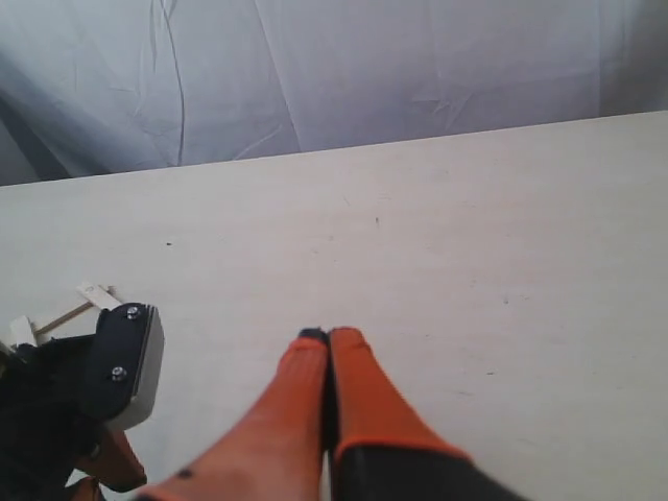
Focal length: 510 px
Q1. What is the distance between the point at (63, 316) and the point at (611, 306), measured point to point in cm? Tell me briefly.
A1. Looks like 55.3 cm.

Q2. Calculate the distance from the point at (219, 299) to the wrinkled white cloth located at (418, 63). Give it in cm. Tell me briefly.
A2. About 45.3 cm apart.

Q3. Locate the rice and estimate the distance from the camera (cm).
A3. The camera can't see the rice from here.

